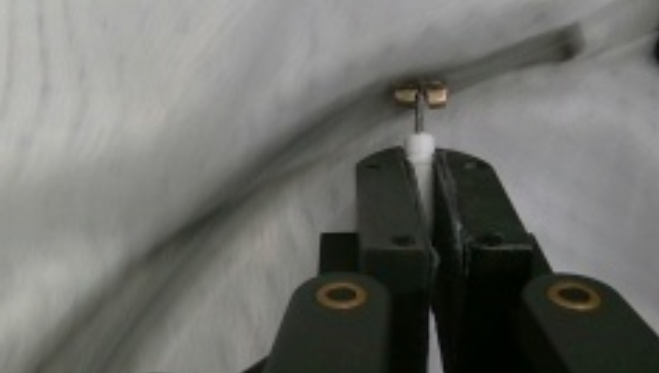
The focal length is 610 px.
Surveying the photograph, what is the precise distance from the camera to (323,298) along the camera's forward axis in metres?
0.072

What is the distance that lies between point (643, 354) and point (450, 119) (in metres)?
0.092

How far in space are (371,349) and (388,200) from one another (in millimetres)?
32

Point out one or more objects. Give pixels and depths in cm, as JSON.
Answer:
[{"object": "brass slider", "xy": [419, 96], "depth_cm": 13.9}]

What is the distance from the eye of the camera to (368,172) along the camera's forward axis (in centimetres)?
10.3

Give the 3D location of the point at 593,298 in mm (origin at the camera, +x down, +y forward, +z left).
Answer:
(13, 69, -31)

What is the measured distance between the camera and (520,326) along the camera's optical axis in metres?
0.070

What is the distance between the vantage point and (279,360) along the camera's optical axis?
2.43 inches

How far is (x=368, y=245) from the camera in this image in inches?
3.14

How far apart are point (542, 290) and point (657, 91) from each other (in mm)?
90

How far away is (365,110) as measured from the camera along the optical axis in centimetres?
13.6

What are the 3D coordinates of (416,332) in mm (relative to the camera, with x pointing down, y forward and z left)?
(19, 80, -12)

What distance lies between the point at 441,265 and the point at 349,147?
0.166ft

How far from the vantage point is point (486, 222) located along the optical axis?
0.269ft

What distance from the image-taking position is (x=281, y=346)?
0.064m
